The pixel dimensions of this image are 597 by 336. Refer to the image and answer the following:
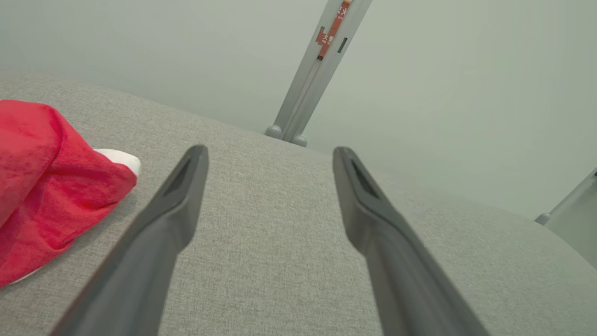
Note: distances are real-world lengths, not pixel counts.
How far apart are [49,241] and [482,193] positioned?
1079 millimetres

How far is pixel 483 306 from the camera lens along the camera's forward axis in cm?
35.0

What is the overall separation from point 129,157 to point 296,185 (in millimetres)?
200

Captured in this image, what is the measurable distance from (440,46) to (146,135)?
65.8 centimetres

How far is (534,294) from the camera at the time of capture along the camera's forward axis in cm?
41.7

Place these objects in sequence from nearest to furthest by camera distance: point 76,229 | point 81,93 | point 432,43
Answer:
point 76,229 → point 81,93 → point 432,43

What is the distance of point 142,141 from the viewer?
0.317m

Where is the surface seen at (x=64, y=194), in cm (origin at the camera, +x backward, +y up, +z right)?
(-19.1, -1.8, -15.6)

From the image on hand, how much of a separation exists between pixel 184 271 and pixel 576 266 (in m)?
0.630

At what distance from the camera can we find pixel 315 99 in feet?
2.455

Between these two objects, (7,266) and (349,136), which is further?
(349,136)

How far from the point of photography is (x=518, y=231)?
0.579m

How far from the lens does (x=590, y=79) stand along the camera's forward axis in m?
0.817

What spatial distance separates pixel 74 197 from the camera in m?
0.196

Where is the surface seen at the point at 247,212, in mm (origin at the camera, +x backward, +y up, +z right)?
(-302, -43, -49)

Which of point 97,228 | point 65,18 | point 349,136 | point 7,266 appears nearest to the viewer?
point 7,266

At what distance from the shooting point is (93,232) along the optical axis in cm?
21.7

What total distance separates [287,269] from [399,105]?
24.43 inches

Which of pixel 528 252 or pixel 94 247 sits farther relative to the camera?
pixel 528 252

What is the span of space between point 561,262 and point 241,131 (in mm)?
544

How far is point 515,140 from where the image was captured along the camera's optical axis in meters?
0.896

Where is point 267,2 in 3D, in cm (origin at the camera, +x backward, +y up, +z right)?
(-61.0, 34.0, -6.1)

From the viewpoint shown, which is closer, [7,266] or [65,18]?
[7,266]
